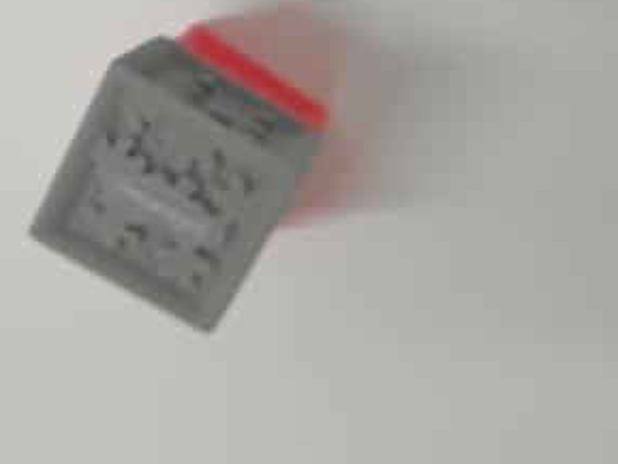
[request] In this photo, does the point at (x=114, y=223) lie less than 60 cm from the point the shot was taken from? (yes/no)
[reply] Yes
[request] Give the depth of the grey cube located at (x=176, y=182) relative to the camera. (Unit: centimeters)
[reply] 29.5 cm
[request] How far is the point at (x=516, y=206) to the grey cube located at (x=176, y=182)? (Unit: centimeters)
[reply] 14.6 cm
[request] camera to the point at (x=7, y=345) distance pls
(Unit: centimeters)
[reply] 43.1 cm
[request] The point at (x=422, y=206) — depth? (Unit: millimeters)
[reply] 396 mm
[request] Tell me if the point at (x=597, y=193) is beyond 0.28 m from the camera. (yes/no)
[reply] Yes
